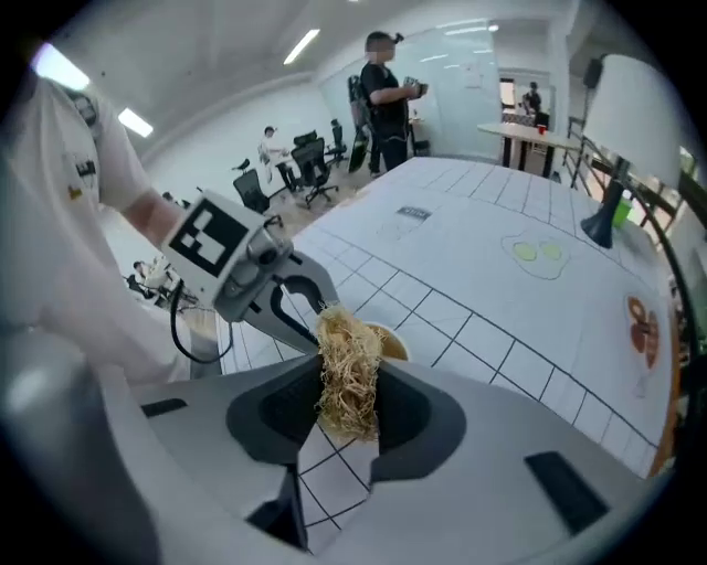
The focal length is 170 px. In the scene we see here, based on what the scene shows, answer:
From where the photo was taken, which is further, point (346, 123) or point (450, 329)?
point (346, 123)

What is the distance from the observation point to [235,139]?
101.71 inches

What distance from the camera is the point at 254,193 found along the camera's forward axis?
2.588 metres

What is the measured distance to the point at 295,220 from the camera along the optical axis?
2671 millimetres

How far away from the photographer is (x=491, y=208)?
0.315 metres

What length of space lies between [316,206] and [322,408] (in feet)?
9.811

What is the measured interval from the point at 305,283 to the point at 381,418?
151mm

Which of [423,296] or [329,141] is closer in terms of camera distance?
[423,296]

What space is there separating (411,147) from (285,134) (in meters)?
2.888

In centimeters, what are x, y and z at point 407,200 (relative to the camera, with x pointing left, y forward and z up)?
(-16.6, 44.5, 22.3)

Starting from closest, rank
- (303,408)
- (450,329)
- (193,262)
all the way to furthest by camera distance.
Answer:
(303,408) → (193,262) → (450,329)

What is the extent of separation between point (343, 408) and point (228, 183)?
4431mm

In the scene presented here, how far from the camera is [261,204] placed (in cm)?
270.3

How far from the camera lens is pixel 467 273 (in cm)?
24.6

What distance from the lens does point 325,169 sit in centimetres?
236.4

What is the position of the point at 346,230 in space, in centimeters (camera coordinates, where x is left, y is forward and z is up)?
(0.9, 45.1, 13.1)

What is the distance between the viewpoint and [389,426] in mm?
67
